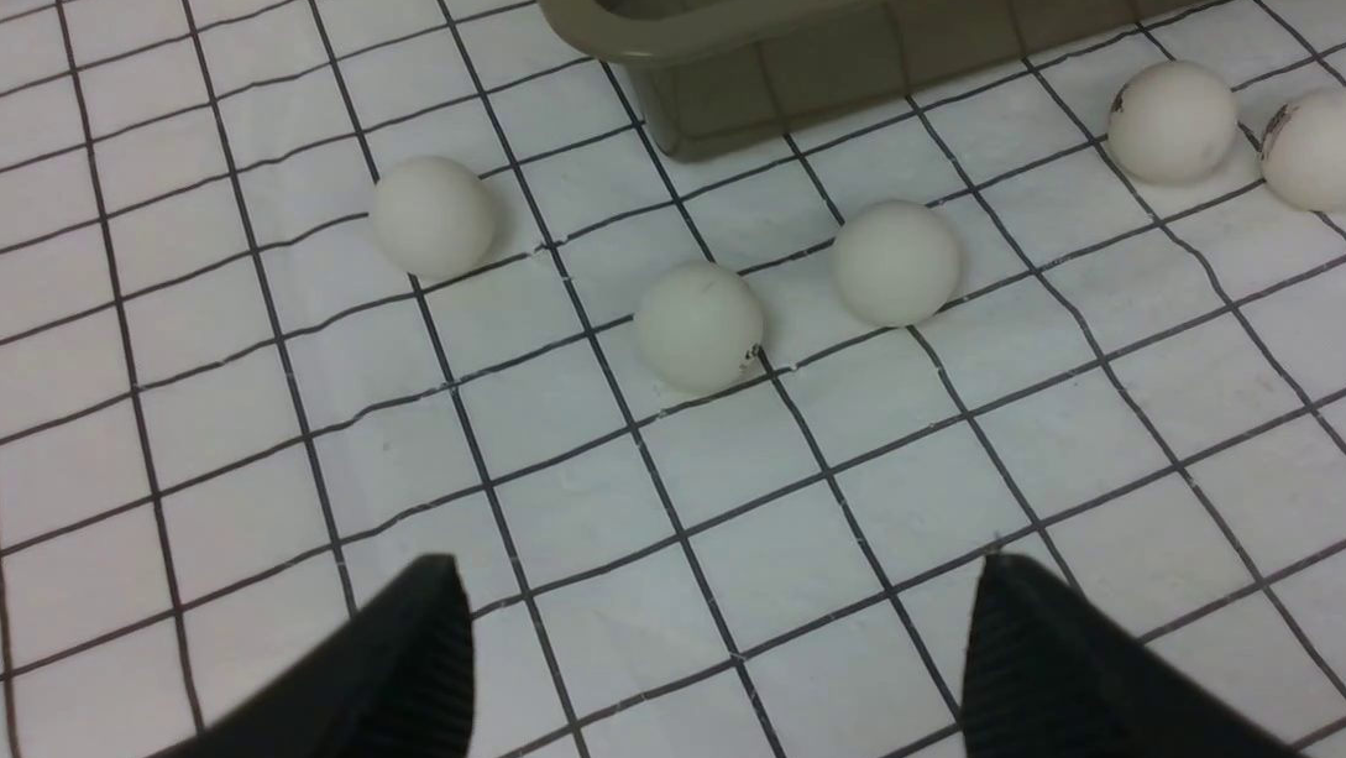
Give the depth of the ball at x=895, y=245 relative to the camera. about 0.343 m
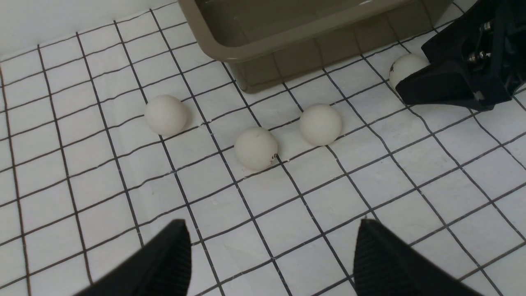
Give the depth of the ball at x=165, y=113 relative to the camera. about 0.360 m
